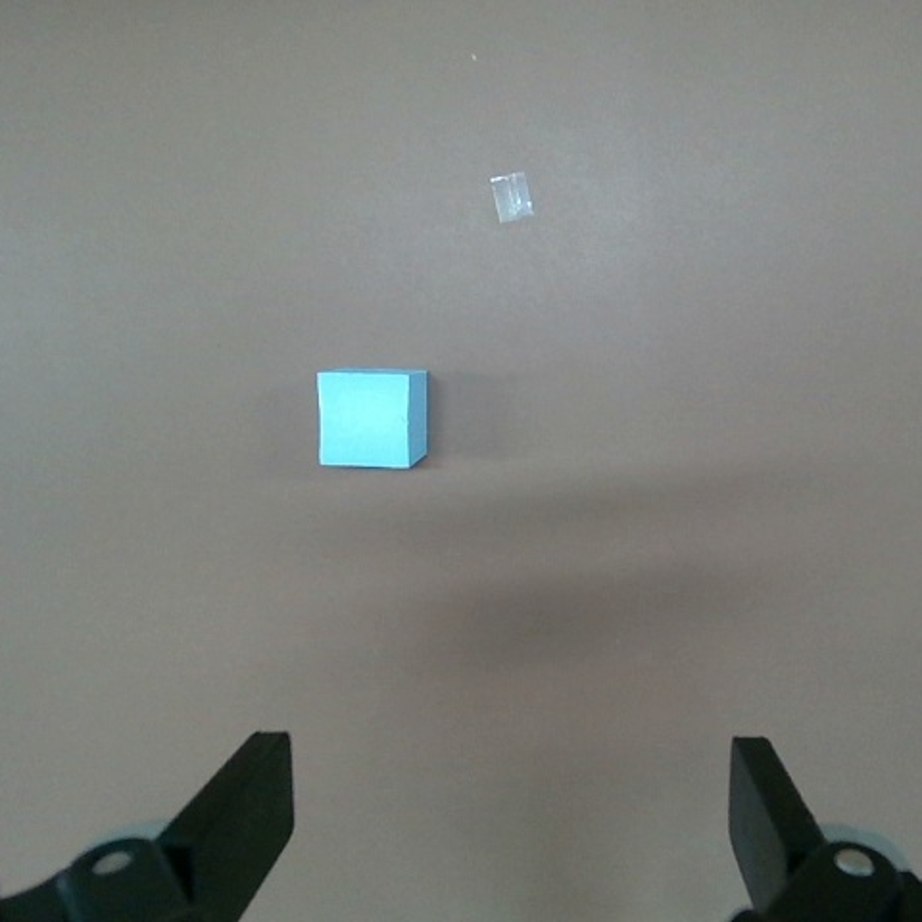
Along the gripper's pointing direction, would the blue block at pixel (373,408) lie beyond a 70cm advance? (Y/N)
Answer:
N.
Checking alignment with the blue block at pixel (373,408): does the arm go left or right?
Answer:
Left, that's it.
